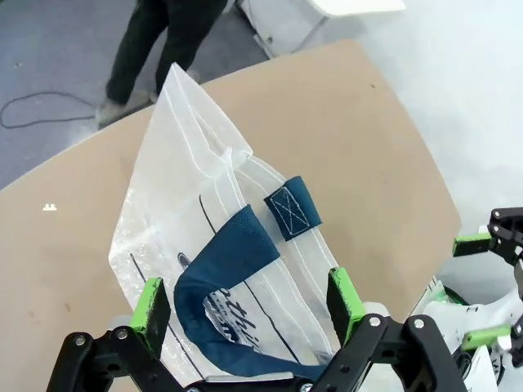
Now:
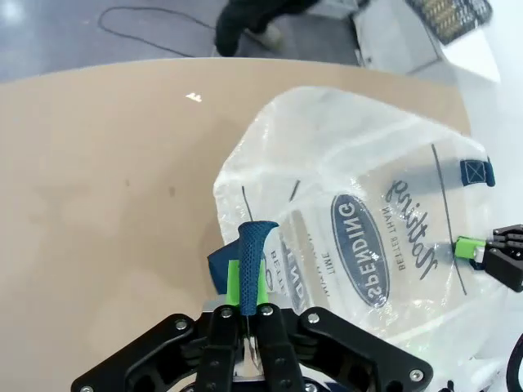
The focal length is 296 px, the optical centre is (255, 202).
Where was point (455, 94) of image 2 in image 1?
[351, 46]
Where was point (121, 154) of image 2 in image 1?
[16, 291]
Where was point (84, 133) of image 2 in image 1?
out of view
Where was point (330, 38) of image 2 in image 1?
[224, 35]
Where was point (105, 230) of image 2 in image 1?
[35, 360]
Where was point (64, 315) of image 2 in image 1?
out of view
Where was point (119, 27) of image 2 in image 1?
[19, 118]
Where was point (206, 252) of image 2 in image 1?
hidden
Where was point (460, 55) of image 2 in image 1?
[344, 2]
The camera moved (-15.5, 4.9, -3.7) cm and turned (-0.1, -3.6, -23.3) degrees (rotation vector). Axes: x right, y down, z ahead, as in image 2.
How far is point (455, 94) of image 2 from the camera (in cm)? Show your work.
Same point in image 1: (351, 46)
Lens distortion: too large to triangulate
Depth ≈ 69.6 cm
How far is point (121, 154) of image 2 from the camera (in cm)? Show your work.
Same point in image 1: (16, 291)
Lens distortion: too large to triangulate
Depth ≈ 35.7 cm
